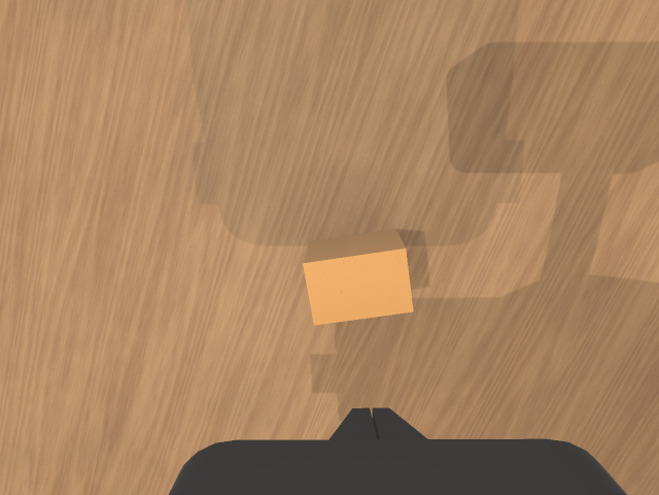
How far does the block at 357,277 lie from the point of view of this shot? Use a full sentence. The block at 357,277 has a depth from the camera of 146 millimeters.
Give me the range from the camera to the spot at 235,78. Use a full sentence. The camera is separated from the spot at 235,78 by 159 millimeters.
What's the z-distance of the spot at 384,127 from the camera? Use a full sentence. Relative to the camera, the spot at 384,127 sits at a depth of 162 millimeters.
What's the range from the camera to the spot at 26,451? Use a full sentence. Measured from the camera, the spot at 26,451 is 202 millimeters away.
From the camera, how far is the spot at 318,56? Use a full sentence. The spot at 318,56 has a depth from the camera of 156 millimeters.
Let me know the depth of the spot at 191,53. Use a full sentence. The distance from the camera to the spot at 191,53 is 157 millimeters.
